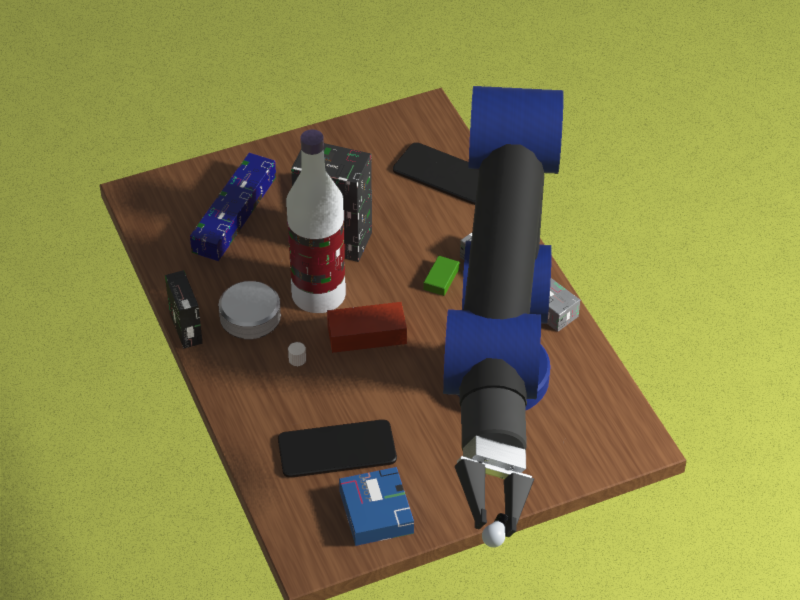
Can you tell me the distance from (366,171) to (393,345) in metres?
0.25

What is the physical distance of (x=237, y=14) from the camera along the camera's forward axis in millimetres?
4538

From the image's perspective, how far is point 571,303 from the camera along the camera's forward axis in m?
2.64

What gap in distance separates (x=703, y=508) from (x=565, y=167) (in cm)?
94.1

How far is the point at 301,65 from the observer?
14.487ft

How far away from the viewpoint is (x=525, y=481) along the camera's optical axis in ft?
7.09

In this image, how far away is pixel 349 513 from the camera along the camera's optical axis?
2.41 metres

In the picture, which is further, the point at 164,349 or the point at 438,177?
the point at 164,349

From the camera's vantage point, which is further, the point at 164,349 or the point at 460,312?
the point at 164,349

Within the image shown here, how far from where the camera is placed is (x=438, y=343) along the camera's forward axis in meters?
2.64

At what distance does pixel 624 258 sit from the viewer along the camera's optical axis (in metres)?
4.01

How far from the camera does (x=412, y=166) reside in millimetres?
2864

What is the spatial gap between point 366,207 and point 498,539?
0.74 meters

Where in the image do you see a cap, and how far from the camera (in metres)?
(297, 354), 2.595 metres

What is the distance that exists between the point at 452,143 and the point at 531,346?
0.77 m

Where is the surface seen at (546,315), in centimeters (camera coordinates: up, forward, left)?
(-2.0, 242.0, -18.6)

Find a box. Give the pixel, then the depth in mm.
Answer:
[183, 309], 2574 mm

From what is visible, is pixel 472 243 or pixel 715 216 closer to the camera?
pixel 472 243

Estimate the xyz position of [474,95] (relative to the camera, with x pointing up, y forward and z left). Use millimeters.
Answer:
(246, 2298, -90)
